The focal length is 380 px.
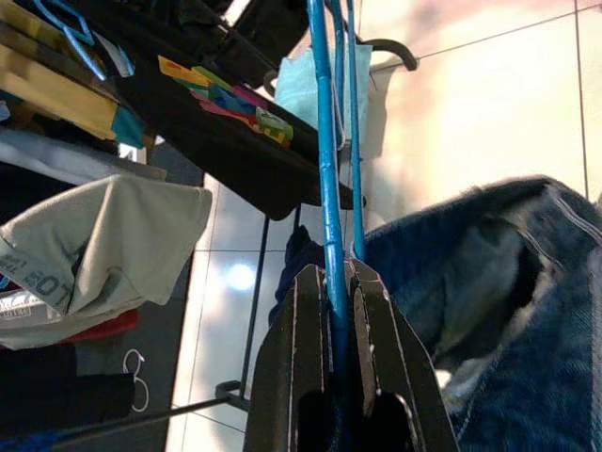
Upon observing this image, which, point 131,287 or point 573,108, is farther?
point 573,108

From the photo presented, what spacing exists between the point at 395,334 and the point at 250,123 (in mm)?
498

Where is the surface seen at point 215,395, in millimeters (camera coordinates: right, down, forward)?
(-249, 490, 1089)

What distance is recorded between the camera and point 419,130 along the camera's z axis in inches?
34.21

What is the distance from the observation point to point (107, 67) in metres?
0.424

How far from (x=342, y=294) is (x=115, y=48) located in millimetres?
443

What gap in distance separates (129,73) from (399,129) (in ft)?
2.095

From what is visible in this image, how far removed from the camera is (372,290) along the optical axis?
8.3 centimetres

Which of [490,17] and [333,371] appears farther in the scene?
[490,17]

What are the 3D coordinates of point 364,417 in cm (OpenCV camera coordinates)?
(1.1, 3.5, 6.8)

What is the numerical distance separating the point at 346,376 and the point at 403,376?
1.5 cm

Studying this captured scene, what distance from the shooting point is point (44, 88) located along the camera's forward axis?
1.457ft

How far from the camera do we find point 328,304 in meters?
0.084

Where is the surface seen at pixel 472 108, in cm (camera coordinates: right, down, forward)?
(36.5, -24.9, 81.6)

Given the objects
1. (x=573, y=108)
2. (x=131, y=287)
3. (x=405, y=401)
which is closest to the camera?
(x=405, y=401)

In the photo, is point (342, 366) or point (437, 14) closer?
point (342, 366)

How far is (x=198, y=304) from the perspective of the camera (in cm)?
125.3

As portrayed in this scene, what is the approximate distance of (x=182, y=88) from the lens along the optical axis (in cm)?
45.5

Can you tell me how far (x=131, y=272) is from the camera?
1.449 feet

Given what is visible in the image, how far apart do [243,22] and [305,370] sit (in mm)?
968

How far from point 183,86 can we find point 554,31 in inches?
29.90

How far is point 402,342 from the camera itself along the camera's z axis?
0.236 feet

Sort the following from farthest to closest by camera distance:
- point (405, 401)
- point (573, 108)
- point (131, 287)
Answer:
1. point (573, 108)
2. point (131, 287)
3. point (405, 401)
